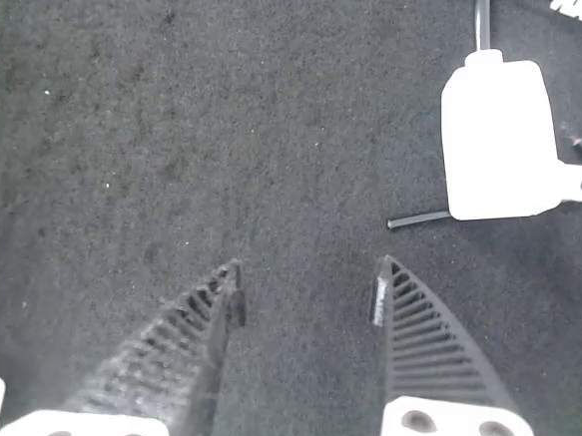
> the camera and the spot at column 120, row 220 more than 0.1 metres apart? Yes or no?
yes
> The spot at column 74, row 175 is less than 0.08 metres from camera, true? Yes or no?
no
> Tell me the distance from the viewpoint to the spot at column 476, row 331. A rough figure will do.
Approximately 0.16 metres.
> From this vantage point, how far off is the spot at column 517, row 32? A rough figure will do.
0.17 metres.
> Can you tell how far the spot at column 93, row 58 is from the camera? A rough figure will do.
It's about 0.18 metres away.
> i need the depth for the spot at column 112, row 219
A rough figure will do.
It's roughly 0.17 metres from the lens.
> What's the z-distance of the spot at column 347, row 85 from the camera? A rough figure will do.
Roughly 0.17 metres from the viewpoint.
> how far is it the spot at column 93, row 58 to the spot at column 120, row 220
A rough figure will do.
It's about 0.07 metres.
